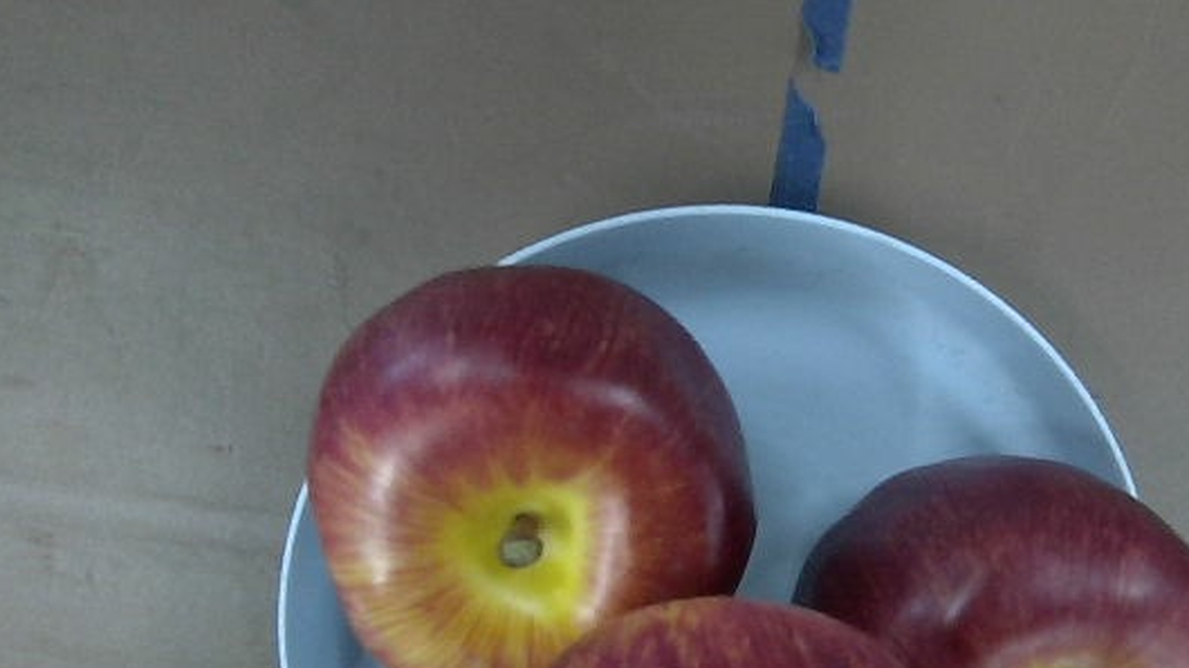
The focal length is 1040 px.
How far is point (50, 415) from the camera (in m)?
0.224
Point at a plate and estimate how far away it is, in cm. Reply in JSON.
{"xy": [871, 362], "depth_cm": 22.0}
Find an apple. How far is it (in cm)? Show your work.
Position in the image: (528, 469)
Edges: (334, 585), (705, 358)
Apparent size = sqrt((705 - 334)**2 + (585 - 358)**2) = 435 px
Actual size ~ 6.9 cm
Depth = focal length * actual size / apparent size = 1040 * 6.9 / 435 = 16.5 cm
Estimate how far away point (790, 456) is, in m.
0.226
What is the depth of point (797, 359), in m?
0.221
